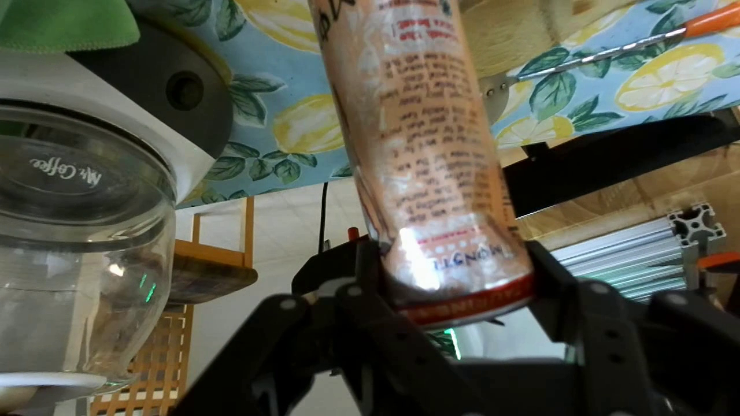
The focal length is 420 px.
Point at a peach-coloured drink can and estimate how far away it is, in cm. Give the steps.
Location: (420, 143)
Edges: (353, 172), (490, 133)
Size in pixels = √((490 − 353)² + (172 − 133)²) = 142 px
True size ≈ 5.1 cm
Depth = focal length × true size ÷ size in pixels = 420 × 5.1 ÷ 142 = 15.1 cm
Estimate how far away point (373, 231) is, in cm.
15.1
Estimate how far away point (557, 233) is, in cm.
45.7
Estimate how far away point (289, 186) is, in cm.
43.3
